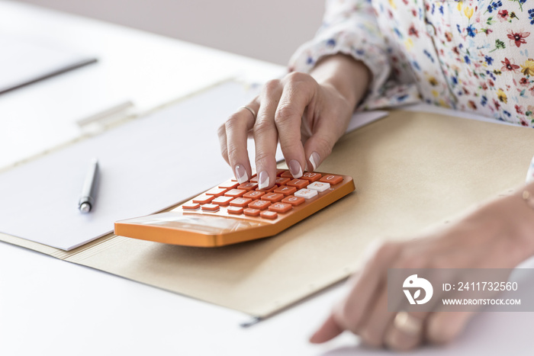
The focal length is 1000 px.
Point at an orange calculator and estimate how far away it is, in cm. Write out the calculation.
Location: (239, 210)
Opposite edges: (115, 233), (353, 185)
Size in pixels = sqrt((353 - 115)^2 + (233 - 185)^2) = 243 px
Real size: about 16.9 cm
Distance = focal length * real size / size in pixels = 1000 * 16.9 / 243 = 69.5 cm
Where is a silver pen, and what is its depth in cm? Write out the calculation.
Location: (88, 188)
Opposite edges: (83, 212), (94, 158)
Size in pixels = sqrt((94 - 83)^2 + (212 - 158)^2) = 55 px
Real size: about 4.4 cm
Distance = focal length * real size / size in pixels = 1000 * 4.4 / 55 = 80.0 cm
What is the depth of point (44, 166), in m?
0.90
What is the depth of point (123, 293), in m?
0.65
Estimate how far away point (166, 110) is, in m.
1.02
